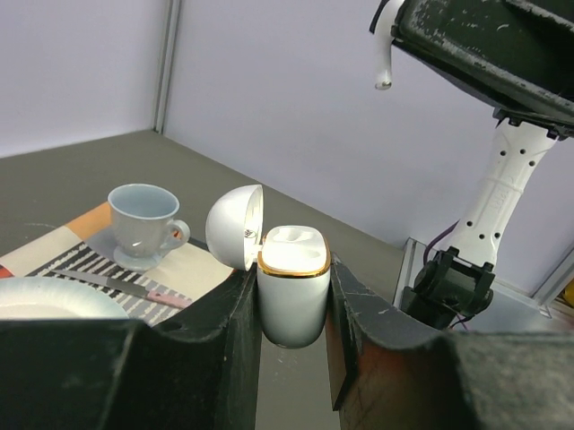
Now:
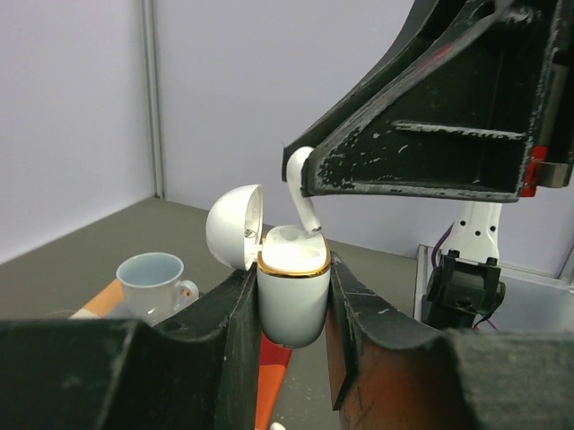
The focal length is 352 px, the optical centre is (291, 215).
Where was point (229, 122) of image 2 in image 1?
[247, 70]
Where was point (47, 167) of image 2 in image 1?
[46, 70]
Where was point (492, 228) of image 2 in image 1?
[497, 235]
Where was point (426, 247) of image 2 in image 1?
[415, 242]
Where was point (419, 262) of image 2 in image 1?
[406, 254]
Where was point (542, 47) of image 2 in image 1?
out of view
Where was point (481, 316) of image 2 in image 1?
[461, 317]
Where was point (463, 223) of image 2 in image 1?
[469, 224]
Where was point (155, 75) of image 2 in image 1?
[180, 0]
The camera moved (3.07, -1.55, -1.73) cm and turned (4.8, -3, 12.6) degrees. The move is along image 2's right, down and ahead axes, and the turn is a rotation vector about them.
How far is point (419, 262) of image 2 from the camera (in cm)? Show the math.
Same point in image 1: (406, 254)
Lens distortion: small
With the camera's turn undone = (406, 254) rotated by (-4.8, 3, -12.6) degrees = (437, 256)
Disparity in x = 437 − 419 = 18 px
Pixels from centre = 437 − 291 = 146 px
Depth = (focal length × move right − pixels from centre × move ahead) ÷ disparity = (352 × 3.07 − 146 × (-1.73)) ÷ 18 = (1080.64 − (-252.58)) ÷ 18 = 1333.22 ÷ 18 = 74.1 cm
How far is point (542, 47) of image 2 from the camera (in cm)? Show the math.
Same point in image 1: out of view, so can't triangulate
Estimated depth ≈ 11.6 cm
